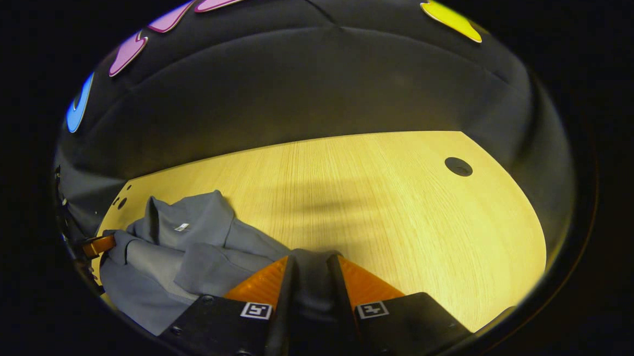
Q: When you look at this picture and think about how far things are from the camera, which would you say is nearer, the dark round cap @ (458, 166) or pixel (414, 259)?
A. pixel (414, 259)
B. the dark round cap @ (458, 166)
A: A
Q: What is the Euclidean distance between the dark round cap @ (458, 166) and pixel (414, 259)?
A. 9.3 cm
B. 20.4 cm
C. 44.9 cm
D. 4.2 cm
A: B
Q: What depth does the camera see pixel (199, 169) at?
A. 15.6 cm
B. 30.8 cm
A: B
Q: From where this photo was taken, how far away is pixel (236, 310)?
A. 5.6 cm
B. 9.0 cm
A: A
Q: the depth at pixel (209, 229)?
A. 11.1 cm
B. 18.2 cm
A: B
